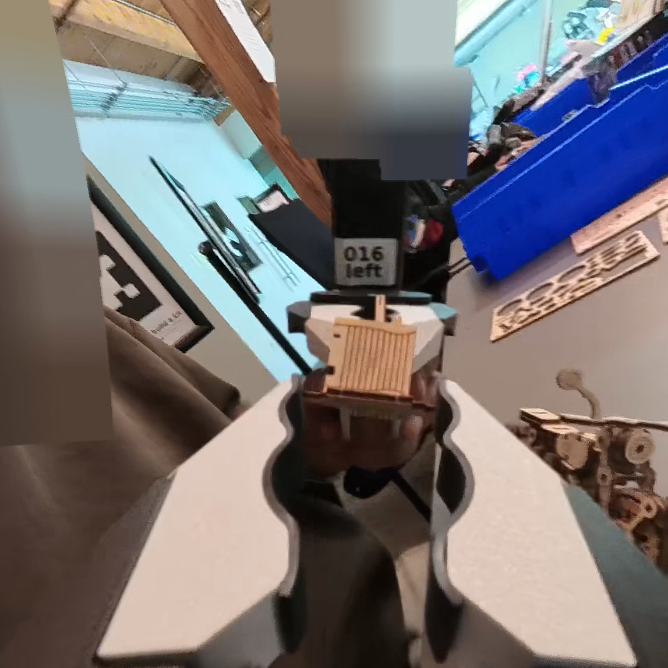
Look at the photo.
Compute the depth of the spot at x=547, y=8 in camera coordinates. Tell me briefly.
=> It's about 2193 millimeters away.
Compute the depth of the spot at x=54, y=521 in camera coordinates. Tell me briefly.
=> It's about 242 millimeters away.
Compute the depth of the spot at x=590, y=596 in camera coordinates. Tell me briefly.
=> It's about 61 millimeters away.
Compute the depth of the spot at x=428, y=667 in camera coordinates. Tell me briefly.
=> It's about 198 millimeters away.
